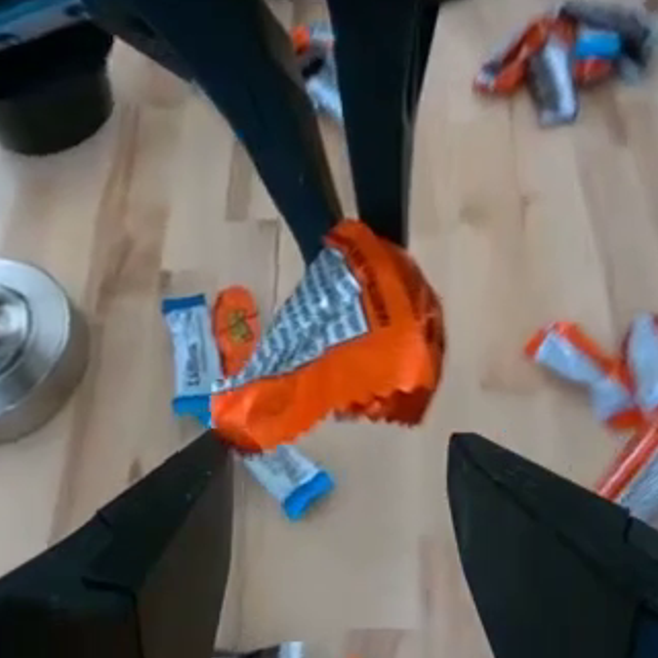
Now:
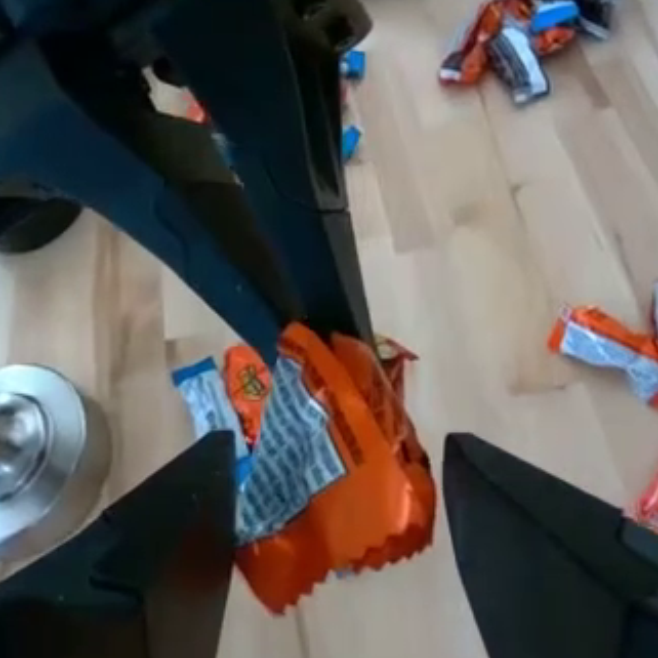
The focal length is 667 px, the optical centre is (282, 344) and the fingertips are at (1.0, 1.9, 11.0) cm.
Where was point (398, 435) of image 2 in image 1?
[428, 313]
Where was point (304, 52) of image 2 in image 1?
out of view
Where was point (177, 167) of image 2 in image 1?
[275, 58]
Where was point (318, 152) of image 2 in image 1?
[412, 77]
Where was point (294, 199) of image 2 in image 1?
[388, 115]
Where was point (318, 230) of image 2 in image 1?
[396, 143]
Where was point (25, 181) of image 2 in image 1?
[130, 14]
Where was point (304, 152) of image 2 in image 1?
[405, 71]
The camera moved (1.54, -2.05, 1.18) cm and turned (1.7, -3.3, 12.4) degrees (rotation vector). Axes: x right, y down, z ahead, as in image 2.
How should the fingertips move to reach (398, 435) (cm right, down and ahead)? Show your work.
Same point in image 1: (428, 313)
Lens distortion: small
With the camera's turn undone = (428, 313) rotated by (-1.7, 3.3, -12.4) degrees = (460, 297)
Parallax in y = 297 - 435 = -138 px
Pixels from centre = 297 - 344 = -47 px
Depth = (focal length * move down - pixels from centre * move ahead) / parallax = (667 * (-2.05) - (-47) * 1.18) / (-138) = (-1367.35 - (-55.46)) / (-138) = -1311.89 / (-138) = 9.5 cm
Right of the camera = (x - centre x) * depth / focal length = (398 - 282) * 9.5 / 667 = 1.7 cm
Down from the camera = (y - centre y) * depth / focal length = (435 - 344) * 9.5 / 667 = 1.3 cm
From the fingertips = (right, down, depth) - fingertips = (1.7, 1.3, 9.5) - (1.0, 1.9, 11.0) = (0.7, -0.6, -1.5) cm
Between the fingers? maybe
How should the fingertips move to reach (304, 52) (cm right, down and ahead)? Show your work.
Same point in image 1: out of view, so can't triangulate
Estimated depth: about 12.5 cm
Right of the camera = (x - centre x) * depth / focal length = (304 - 282) * 12.5 / 667 = 0.4 cm
Down from the camera = (y - centre y) * depth / focal length = (52 - 344) * 12.5 / 667 = -5.5 cm
From the fingertips = (right, down, depth) - fingertips = (0.4, -5.5, 12.5) - (1.0, 1.9, 11.0) = (-0.6, -7.4, 1.5) cm
Between the fingers? no
